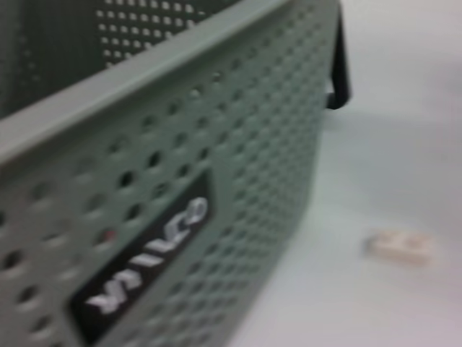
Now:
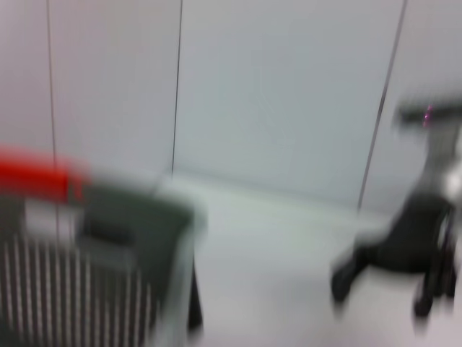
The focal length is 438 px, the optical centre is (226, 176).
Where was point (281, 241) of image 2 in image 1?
[453, 51]
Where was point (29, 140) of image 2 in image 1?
out of view
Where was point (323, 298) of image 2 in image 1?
out of view
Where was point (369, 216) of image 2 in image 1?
out of view
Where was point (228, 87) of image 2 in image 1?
out of view
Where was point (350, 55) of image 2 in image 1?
out of view
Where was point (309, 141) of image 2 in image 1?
out of view
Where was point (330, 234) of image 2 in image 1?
out of view
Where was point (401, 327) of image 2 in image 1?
out of view
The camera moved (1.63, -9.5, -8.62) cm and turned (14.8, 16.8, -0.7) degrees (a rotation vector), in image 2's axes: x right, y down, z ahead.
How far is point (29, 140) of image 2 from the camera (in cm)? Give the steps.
In image 1: out of view, so can't triangulate
Depth ≈ 50.1 cm
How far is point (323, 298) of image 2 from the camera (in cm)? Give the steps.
In image 1: out of view, so can't triangulate
Depth ≈ 53.6 cm
